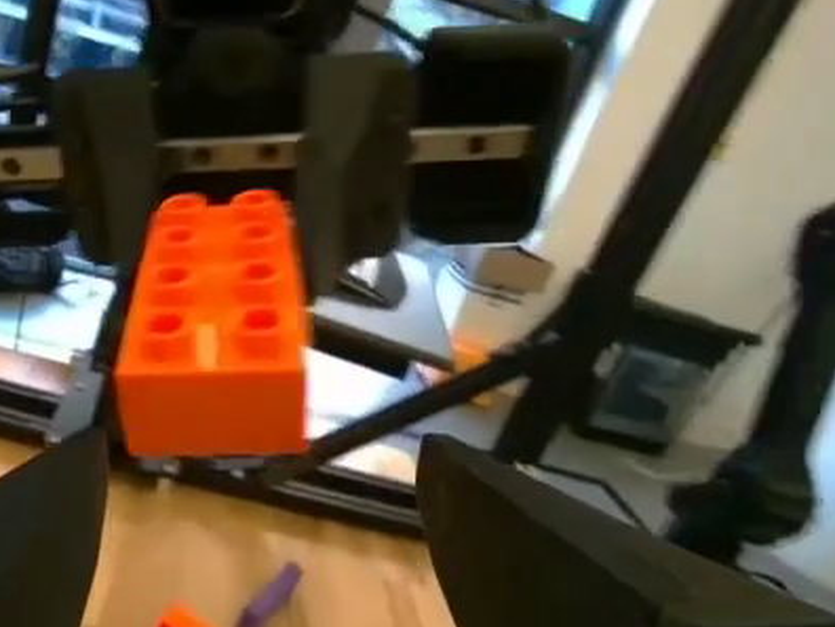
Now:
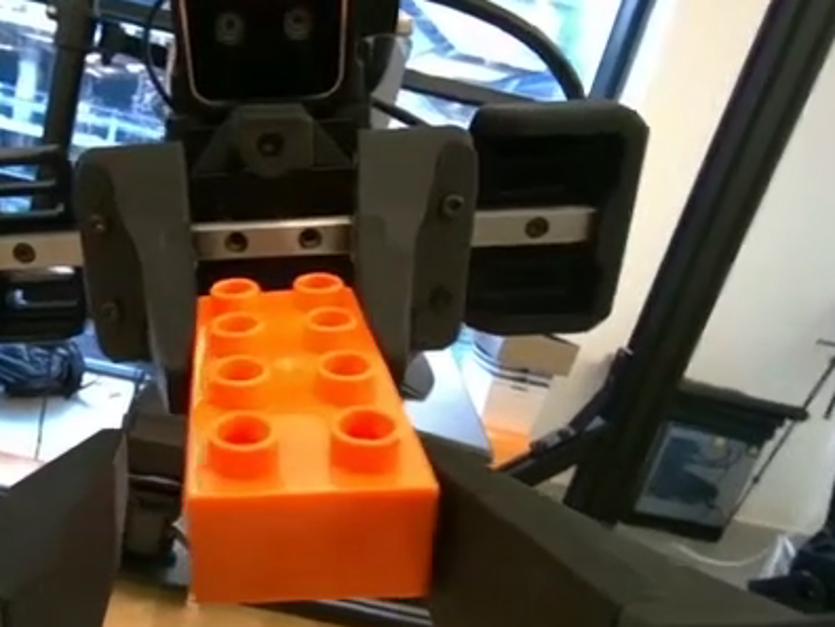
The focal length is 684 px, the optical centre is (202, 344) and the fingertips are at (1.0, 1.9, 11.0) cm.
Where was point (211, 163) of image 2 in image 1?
[180, 81]
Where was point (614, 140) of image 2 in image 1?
[547, 64]
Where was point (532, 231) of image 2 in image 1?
[473, 148]
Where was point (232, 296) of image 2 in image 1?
[180, 210]
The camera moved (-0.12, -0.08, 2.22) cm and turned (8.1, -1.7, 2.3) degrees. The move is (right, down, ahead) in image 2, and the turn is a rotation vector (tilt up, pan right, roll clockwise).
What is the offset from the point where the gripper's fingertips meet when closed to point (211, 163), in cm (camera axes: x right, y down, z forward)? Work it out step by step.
Match in image 1: (180, 81)
Lens distortion: too large to triangulate
Depth: about 19.8 cm
Right of the camera = (x - centre x) * depth / focal length = (211 - 202) * 19.8 / 684 = 0.3 cm
Down from the camera = (y - centre y) * depth / focal length = (163 - 344) * 19.8 / 684 = -5.2 cm
Offset = (right, down, depth) - fingertips = (0.3, -5.2, 19.8) - (1.0, 1.9, 11.0) = (-0.7, -7.1, 8.8) cm
Between the fingers? no
